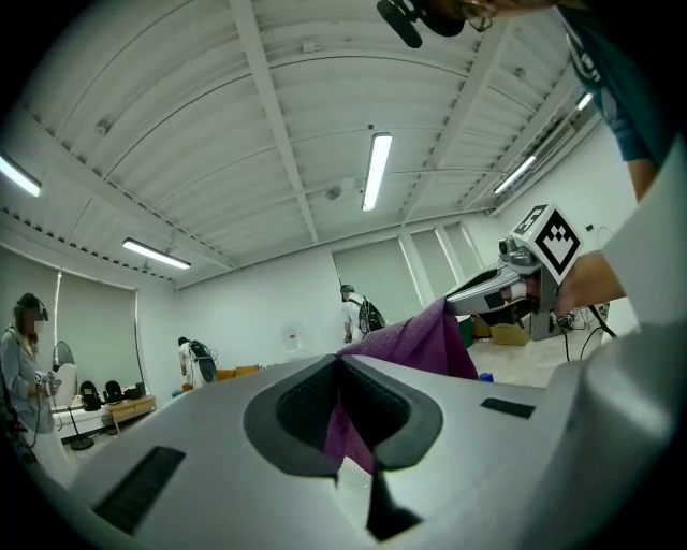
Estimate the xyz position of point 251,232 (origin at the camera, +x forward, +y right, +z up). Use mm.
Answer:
(2580, -1540, 720)

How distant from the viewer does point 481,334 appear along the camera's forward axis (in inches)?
95.49

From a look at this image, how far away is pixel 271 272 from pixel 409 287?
3046 mm

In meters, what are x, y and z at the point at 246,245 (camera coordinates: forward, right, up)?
(2.888, -1.830, 0.555)

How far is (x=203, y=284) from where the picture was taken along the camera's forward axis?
323.2cm

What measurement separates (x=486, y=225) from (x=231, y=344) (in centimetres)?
718.3

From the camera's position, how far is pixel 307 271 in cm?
335.6

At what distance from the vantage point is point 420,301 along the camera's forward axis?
3376mm

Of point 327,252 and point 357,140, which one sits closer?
point 357,140

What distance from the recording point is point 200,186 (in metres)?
1.374

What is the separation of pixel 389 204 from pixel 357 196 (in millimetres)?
811

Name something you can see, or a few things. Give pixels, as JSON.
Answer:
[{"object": "cloth", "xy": [413, 341]}]

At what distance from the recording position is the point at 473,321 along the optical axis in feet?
8.464

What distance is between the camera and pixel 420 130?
4.812 feet

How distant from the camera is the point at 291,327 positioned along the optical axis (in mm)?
3060

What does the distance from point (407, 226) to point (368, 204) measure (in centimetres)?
188.2

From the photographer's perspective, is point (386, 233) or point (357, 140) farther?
point (386, 233)

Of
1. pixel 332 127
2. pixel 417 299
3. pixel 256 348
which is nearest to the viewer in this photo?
pixel 332 127
